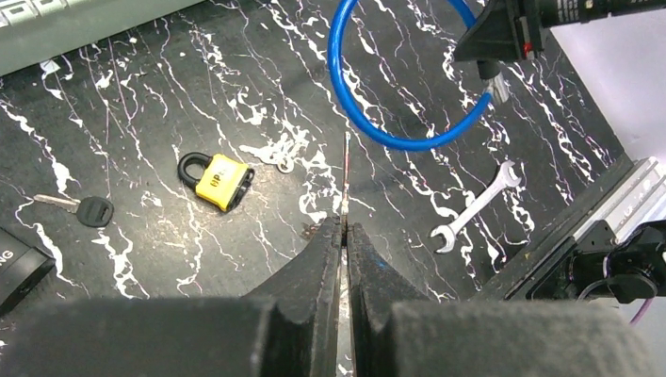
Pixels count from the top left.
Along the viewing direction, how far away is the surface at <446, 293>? It's 48.6 centimeters away.
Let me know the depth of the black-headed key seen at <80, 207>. I'd estimate 37.4 centimeters.
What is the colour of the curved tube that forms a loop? The curved tube is blue.
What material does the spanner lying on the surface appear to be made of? The spanner appears to be made of metal.
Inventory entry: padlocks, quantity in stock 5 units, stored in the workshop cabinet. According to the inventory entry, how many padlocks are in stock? The inventory entry states that 5 units are in stock.
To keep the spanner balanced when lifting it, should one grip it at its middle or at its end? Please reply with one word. Middle.
